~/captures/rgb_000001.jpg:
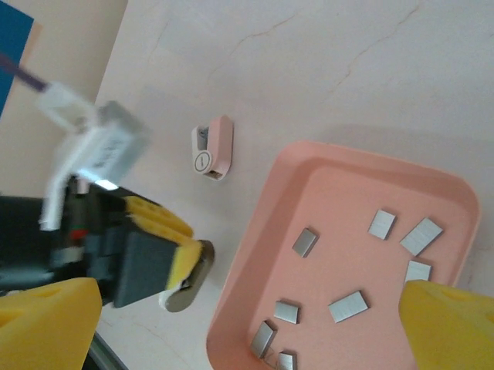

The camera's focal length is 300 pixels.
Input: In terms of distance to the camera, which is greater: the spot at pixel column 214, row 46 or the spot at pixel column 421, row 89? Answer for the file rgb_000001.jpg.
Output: The spot at pixel column 214, row 46
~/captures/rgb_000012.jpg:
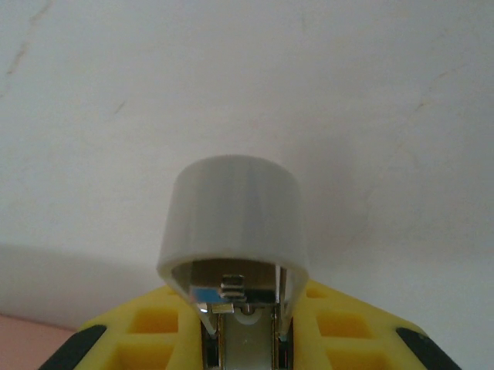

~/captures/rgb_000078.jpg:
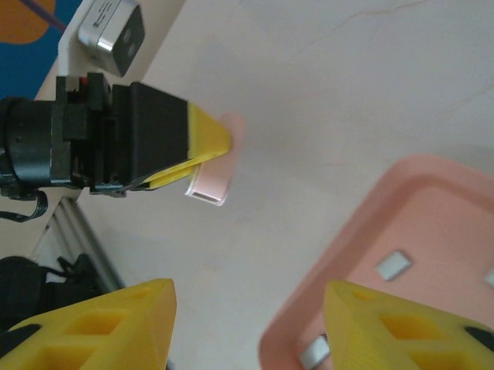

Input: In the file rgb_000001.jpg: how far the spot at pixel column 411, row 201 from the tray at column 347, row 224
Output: 4.6 centimeters
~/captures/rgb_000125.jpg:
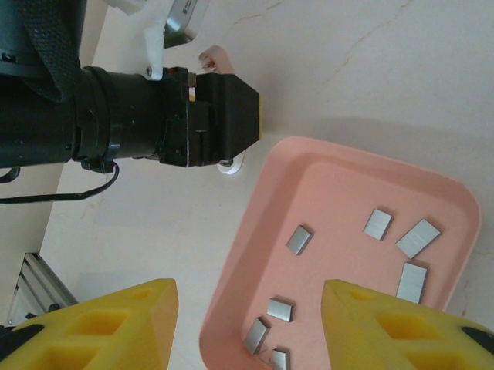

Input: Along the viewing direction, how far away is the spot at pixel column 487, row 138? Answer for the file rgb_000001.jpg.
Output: 18.2 centimeters
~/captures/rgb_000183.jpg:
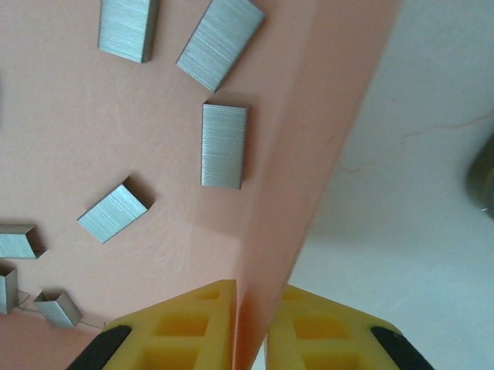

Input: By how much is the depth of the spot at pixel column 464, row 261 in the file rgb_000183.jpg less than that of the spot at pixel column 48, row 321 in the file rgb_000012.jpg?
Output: 5.0 centimeters
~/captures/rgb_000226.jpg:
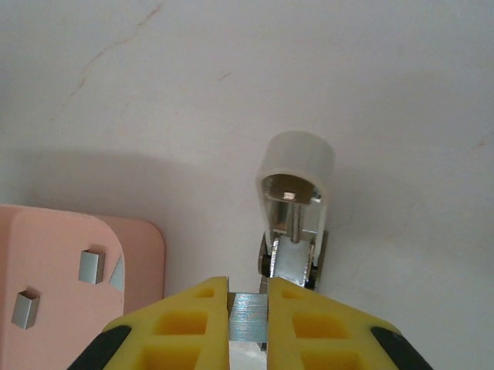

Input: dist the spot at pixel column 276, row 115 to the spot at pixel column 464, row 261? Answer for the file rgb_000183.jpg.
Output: 8.2 centimeters
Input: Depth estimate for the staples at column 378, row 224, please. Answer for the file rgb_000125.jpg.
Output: 19.7 centimeters
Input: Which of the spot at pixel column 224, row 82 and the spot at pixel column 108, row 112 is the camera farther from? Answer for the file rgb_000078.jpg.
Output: The spot at pixel column 224, row 82
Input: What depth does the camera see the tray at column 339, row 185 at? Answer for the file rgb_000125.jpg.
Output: 22.3 centimeters
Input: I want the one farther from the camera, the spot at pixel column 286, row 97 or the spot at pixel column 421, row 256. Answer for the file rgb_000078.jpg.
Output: The spot at pixel column 286, row 97
